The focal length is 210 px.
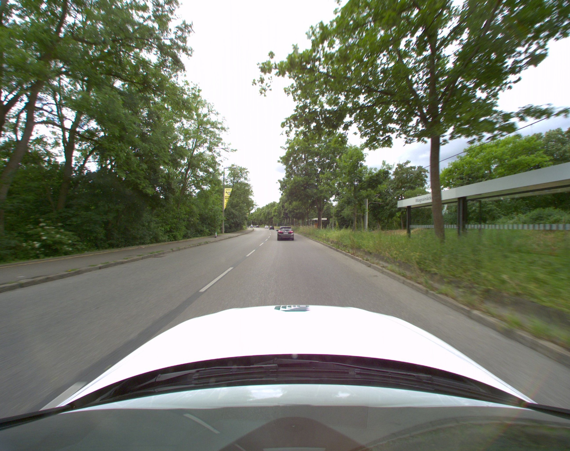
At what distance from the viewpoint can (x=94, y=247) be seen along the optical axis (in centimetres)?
1325

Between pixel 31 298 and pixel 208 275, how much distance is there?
3792 millimetres

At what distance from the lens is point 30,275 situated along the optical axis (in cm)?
630

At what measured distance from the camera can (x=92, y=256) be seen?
9992 millimetres

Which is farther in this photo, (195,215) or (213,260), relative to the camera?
(195,215)

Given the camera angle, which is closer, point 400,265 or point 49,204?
point 400,265

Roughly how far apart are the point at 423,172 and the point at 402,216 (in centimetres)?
817

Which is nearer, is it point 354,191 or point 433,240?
point 433,240

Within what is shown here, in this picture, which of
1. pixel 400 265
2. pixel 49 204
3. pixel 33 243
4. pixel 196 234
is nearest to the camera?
pixel 400 265

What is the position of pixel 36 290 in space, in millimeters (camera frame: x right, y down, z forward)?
(-6468, 1659, 5454)

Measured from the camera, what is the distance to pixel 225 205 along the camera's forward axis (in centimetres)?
3591

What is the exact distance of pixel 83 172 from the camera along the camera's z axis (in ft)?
38.9

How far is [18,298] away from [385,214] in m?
44.8

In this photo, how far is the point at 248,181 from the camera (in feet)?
158

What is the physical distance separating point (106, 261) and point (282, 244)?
11314 mm

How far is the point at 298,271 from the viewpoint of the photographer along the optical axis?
7.13 metres

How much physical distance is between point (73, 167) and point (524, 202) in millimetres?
40014

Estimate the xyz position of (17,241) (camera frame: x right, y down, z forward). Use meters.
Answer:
(-10.13, 0.65, 7.96)

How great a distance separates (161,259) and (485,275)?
11.6 metres

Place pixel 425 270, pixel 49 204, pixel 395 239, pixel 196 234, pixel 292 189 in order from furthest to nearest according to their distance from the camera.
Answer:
1. pixel 292 189
2. pixel 196 234
3. pixel 49 204
4. pixel 395 239
5. pixel 425 270

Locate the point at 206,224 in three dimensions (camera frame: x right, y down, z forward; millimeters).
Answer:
(-12093, 17, 31101)

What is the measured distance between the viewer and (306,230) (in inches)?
1316

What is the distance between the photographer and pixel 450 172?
29.6 m
